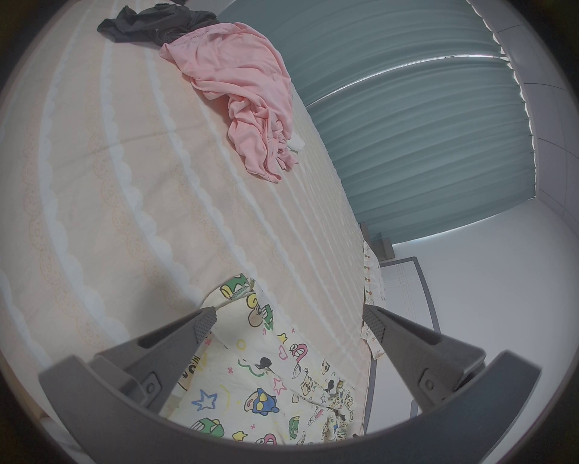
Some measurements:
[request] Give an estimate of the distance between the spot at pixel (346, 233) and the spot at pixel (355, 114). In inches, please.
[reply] 41.7
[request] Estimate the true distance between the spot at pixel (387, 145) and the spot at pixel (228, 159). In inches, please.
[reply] 56.9
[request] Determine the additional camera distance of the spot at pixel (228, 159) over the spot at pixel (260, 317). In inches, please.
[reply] 2.4
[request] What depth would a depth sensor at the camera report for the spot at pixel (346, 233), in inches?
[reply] 31.2
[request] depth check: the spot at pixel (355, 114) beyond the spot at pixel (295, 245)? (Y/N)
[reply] Y
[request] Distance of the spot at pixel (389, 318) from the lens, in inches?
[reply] 2.5
